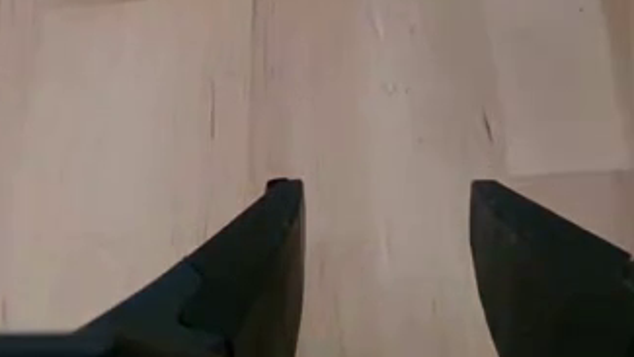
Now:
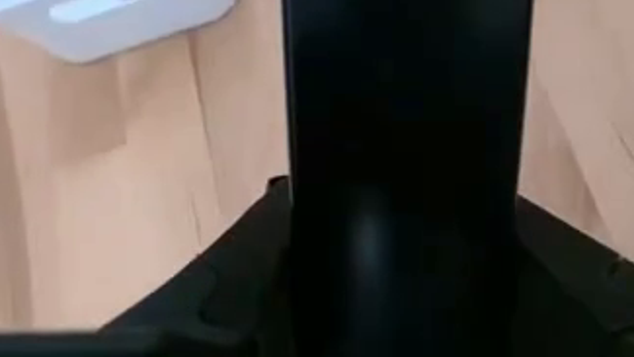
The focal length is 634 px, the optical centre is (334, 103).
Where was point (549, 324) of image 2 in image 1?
on the gripper
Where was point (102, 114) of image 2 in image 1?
out of view
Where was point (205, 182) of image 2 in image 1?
[238, 68]
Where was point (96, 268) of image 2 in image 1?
[66, 149]
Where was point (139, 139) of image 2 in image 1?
out of view
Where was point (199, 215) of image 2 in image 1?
[220, 110]
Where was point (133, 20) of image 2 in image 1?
out of view
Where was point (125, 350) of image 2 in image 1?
on the gripper
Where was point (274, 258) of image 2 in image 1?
on the gripper
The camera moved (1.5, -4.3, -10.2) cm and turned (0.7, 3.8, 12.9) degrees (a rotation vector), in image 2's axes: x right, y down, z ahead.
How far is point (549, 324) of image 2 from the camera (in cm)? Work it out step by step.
Same point in image 1: it moves with the camera, so can't triangulate
Depth by eye ≈ 7.4 cm
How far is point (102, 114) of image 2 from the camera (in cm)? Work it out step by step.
Same point in image 1: out of view, so can't triangulate
Depth by eye ≈ 37.1 cm
